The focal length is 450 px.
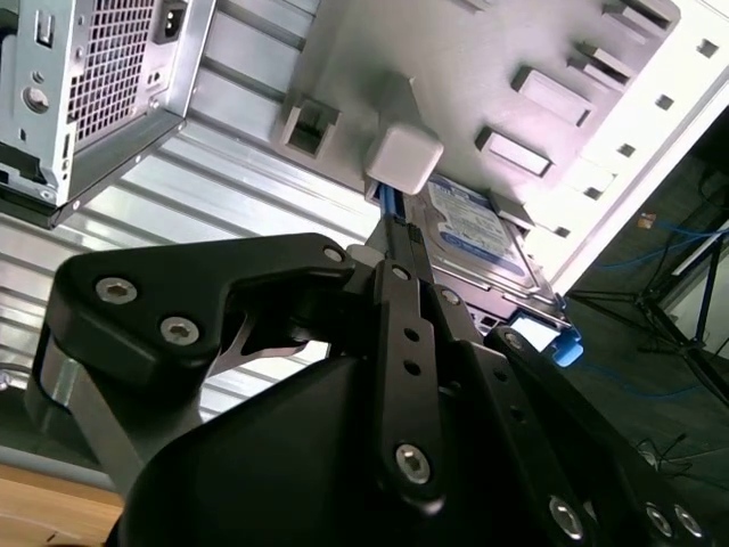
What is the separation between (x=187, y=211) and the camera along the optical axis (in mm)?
382

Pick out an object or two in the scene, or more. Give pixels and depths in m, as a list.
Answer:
- disk [478, 228]: 0.291 m

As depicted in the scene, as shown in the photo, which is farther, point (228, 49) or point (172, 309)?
point (228, 49)

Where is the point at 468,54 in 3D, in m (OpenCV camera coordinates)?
(0.072, -0.149, 0.308)

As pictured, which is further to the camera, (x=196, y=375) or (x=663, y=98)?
(x=663, y=98)

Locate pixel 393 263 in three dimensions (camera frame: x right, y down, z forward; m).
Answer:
(0.008, -0.002, 0.126)

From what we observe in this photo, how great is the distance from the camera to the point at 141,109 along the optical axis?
285 millimetres

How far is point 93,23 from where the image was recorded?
19.5 centimetres

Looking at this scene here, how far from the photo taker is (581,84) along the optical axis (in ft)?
1.03

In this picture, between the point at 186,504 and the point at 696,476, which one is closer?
the point at 186,504

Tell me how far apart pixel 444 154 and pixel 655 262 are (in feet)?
4.27

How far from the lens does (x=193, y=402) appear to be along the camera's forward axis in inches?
3.05

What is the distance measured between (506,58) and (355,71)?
10.4 cm

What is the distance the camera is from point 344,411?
77 mm

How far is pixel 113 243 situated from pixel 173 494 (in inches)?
15.88

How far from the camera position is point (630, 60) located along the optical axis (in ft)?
1.01

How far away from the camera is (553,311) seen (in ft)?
0.81

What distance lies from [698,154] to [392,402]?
56.86 inches
